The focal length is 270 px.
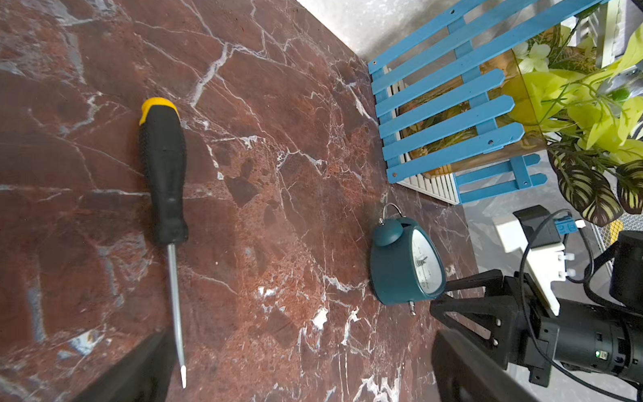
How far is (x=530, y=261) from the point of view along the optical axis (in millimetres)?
279

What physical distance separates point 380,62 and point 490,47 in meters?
0.161

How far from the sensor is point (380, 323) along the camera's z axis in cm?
32.2

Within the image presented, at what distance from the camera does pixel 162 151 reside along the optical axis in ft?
0.511

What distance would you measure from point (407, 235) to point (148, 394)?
27.7cm

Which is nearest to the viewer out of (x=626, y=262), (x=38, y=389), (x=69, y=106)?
(x=38, y=389)

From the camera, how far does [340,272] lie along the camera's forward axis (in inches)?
11.43

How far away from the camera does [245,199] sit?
220 mm

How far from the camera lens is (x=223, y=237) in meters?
0.198

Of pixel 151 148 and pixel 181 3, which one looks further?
pixel 181 3

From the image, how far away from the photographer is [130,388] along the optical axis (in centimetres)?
7.2

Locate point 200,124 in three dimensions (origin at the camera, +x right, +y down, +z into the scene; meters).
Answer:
(-0.095, -0.056, 0.204)

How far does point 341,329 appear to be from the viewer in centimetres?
27.1

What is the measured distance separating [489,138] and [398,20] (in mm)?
247

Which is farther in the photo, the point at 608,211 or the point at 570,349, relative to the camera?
the point at 608,211

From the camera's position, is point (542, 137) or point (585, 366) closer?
point (585, 366)

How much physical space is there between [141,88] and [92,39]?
1.42 inches

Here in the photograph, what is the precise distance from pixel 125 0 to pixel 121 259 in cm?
17.1

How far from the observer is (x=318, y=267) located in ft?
0.876

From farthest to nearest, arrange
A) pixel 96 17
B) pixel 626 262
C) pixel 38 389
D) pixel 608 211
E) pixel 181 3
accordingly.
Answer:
1. pixel 608 211
2. pixel 626 262
3. pixel 181 3
4. pixel 96 17
5. pixel 38 389

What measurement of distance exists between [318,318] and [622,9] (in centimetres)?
43.3

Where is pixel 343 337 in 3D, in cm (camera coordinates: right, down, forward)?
(2.0, 12.3, 27.0)

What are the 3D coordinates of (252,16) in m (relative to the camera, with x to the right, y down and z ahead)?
(-0.074, -0.185, 0.281)
